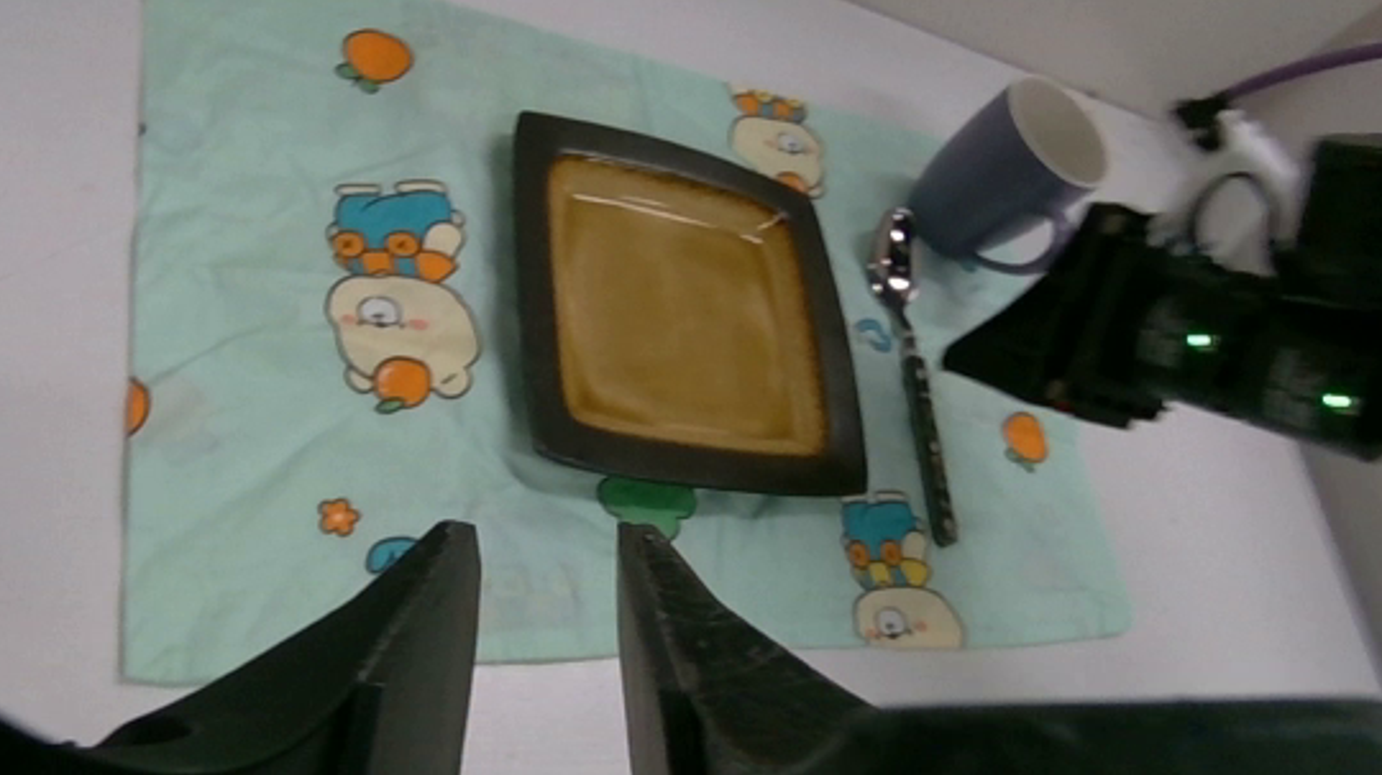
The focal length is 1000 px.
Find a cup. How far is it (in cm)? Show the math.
Location: (1030, 154)
Edge pixels: (958, 257), (1071, 99)
Apparent span = sqrt((1071 - 958)**2 + (257 - 99)**2) = 194 px
True span ~ 11.4 cm
Distance from the camera = focal length * true span / apparent span = 1000 * 11.4 / 194 = 58.8 cm
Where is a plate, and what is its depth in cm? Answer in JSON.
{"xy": [684, 328], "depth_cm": 52.3}
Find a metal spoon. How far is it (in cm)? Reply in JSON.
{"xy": [894, 287], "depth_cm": 60.7}
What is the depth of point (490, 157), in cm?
51.3
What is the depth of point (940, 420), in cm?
59.4
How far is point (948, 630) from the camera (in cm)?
53.0
